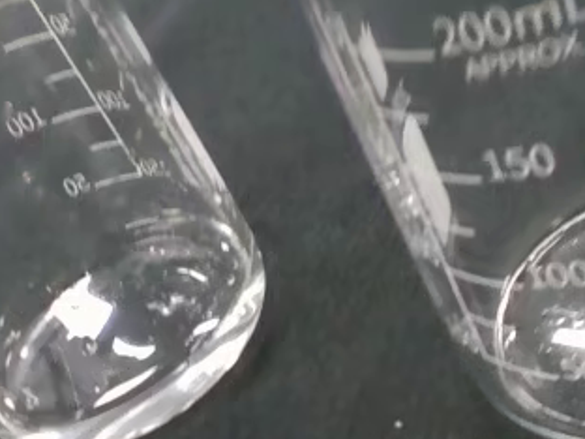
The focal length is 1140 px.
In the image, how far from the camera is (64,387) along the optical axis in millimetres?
213

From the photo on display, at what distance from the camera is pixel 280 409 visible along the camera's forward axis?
197mm

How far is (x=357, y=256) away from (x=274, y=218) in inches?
1.09

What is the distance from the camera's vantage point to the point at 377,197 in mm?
233

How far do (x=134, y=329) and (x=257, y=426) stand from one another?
0.122 ft

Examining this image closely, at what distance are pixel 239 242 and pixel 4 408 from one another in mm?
55

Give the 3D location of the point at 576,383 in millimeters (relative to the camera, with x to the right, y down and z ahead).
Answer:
(40, 23, 159)

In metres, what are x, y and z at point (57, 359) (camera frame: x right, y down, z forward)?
(-0.044, 0.026, 0.216)

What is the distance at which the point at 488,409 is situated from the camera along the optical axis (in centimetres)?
17.8

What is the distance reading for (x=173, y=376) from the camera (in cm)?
21.1

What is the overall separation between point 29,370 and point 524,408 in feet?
0.313

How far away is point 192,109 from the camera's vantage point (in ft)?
0.967

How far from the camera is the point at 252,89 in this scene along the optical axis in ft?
0.952

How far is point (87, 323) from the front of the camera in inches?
8.68

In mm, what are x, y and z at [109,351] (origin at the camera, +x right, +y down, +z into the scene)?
(-35, 25, 217)

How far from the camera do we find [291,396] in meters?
0.198
